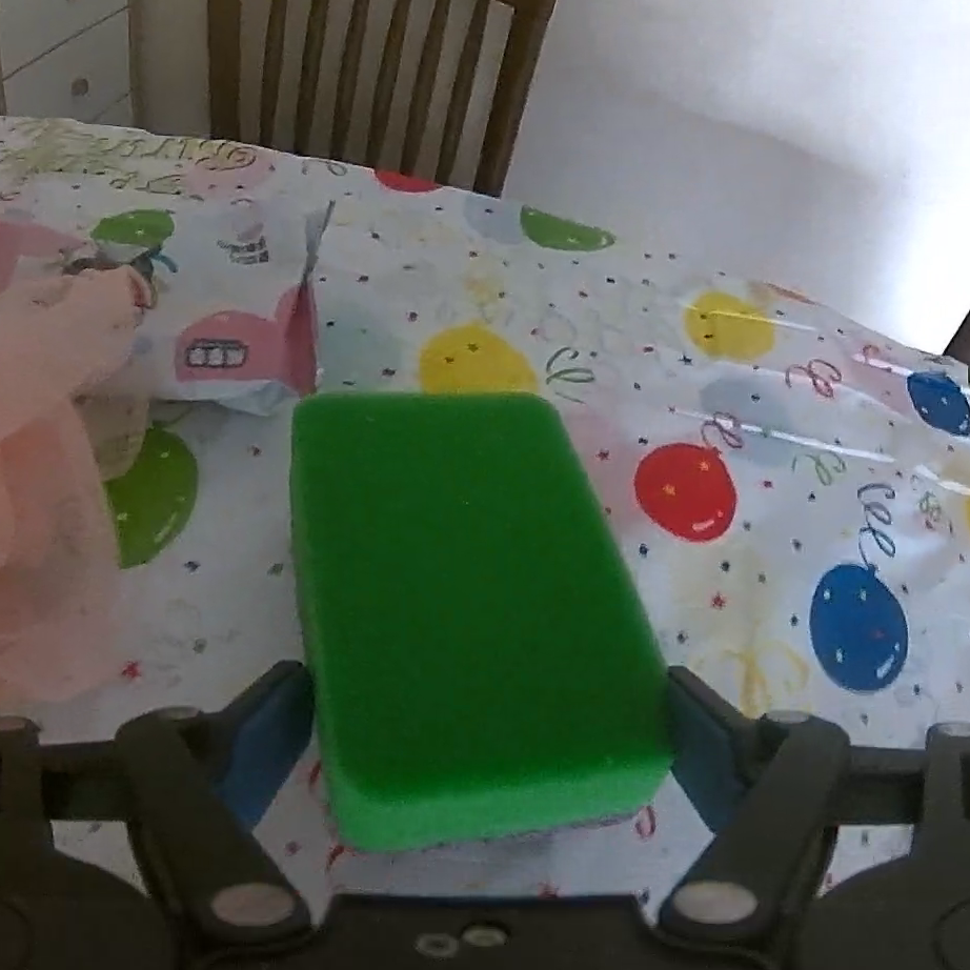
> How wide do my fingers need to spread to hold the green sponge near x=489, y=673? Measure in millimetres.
Somewhere near 62 mm.
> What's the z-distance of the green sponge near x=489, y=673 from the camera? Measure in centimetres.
Maybe 13.3 cm.
